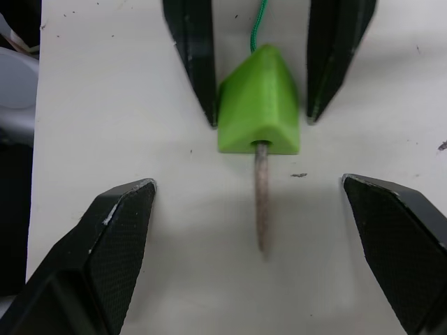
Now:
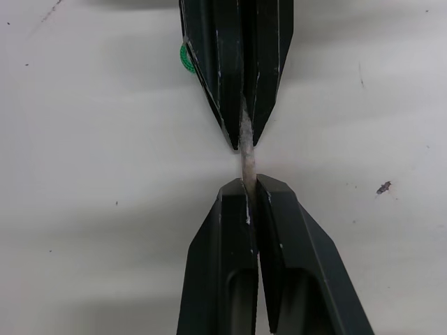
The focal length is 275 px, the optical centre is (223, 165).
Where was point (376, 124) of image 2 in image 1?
[435, 85]
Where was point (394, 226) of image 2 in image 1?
out of view
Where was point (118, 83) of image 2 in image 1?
hidden
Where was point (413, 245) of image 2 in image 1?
out of view
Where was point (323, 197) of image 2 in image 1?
[385, 150]
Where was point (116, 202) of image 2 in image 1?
[192, 151]
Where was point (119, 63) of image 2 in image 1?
hidden
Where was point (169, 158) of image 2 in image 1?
hidden
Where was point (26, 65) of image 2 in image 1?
[112, 36]
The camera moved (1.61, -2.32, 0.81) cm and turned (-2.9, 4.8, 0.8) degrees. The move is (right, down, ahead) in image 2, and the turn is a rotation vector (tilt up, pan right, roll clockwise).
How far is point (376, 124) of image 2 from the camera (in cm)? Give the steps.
Match in image 1: (435, 85)
Lens distortion: small
Without the rotation = (435, 85) rotated by (2.9, -4.8, -0.8) degrees = (402, 72)
Disparity in y = 72 - 124 = -52 px
Pixels from centre = 72 - 165 = -93 px
Depth = (focal length · move down - pixels from centre · move ahead) / disparity = (275 · (-2.32) - (-93) · 0.81) / (-52) = (-638 - (-75.33)) / (-52) = -562.67 / (-52) = 10.8 cm
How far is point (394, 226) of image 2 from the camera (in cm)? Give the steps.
Match in image 1: out of view, so can't triangulate
Depth by eye ≈ 9.8 cm
